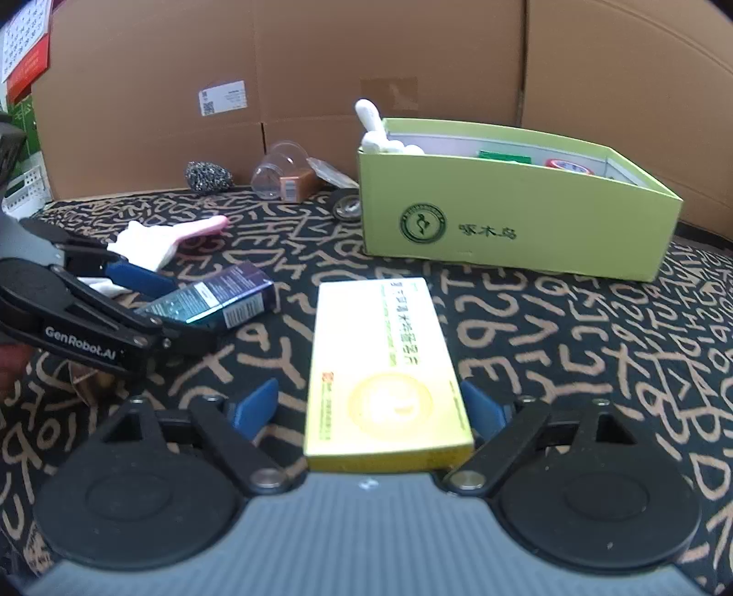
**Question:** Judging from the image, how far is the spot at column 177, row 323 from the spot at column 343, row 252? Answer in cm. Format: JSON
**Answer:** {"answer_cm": 15.3}

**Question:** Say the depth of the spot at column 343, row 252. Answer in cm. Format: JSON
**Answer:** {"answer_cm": 27.9}

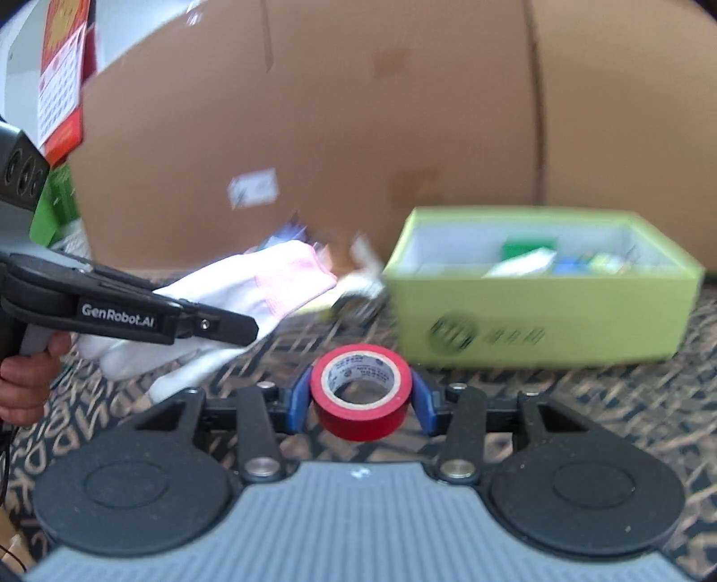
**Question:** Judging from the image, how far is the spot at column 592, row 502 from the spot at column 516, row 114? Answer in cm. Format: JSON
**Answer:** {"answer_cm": 40.9}

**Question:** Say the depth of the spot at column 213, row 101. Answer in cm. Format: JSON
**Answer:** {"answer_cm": 40.9}

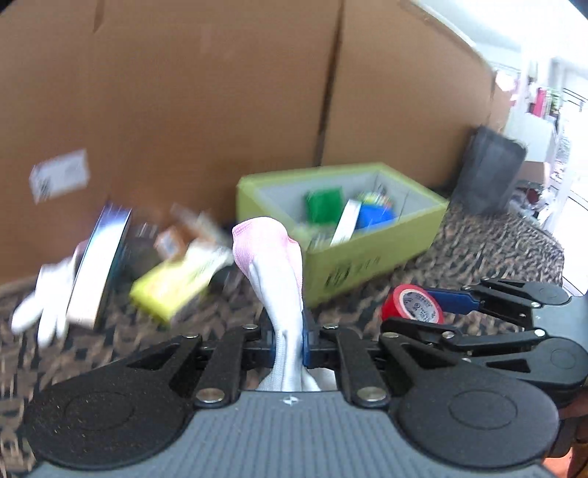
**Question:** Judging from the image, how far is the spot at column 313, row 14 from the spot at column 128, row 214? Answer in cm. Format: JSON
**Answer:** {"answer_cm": 37.6}

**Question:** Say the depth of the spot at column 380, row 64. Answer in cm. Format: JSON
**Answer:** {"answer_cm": 38.5}

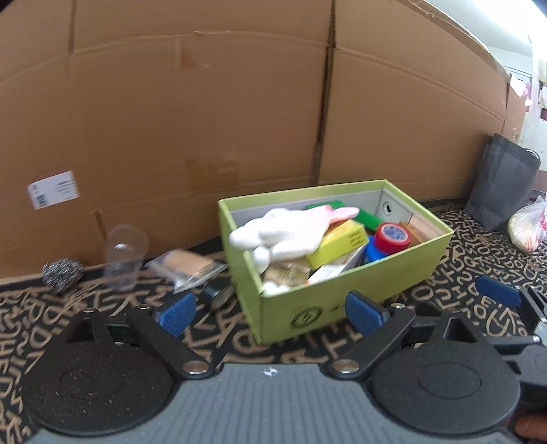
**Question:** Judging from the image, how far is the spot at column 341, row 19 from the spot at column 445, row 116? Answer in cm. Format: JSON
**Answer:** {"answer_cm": 31.6}

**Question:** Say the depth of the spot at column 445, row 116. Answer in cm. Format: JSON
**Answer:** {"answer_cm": 40.5}

